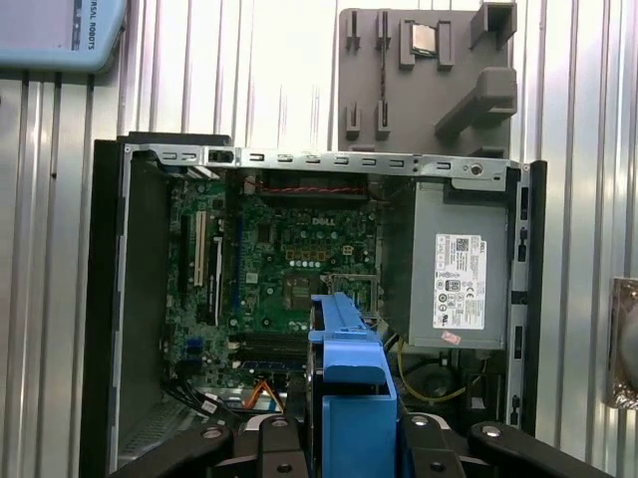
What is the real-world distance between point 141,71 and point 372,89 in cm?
28.7

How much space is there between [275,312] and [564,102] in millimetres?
443

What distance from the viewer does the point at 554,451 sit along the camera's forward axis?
10.2 centimetres

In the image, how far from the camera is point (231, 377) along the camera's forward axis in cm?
46.1

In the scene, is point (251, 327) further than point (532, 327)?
Yes

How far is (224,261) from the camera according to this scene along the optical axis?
40.0 cm

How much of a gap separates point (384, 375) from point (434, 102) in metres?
0.434

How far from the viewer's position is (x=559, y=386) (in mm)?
487

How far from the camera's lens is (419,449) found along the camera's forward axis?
10.0cm

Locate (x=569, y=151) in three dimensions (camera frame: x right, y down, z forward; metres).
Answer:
(0.316, -0.117, 0.489)

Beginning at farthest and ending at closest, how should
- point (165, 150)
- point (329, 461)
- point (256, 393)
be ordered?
point (256, 393)
point (165, 150)
point (329, 461)

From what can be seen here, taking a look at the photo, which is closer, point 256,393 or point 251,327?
point 256,393

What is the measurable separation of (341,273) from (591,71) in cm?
40.5

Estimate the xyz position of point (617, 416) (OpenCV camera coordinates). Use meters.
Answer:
(0.375, 0.215, 0.487)

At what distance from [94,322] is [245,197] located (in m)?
0.217

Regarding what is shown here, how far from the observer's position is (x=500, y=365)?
33.2 cm

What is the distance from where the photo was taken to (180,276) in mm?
460

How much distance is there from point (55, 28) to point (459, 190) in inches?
19.28

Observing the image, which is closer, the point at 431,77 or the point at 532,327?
the point at 532,327

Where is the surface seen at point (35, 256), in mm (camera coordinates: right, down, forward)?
(-348, 14, 482)

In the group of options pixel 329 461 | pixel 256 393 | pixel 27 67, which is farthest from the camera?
pixel 27 67

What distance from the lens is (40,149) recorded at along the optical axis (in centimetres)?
48.4

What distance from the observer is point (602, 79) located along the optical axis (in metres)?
0.490
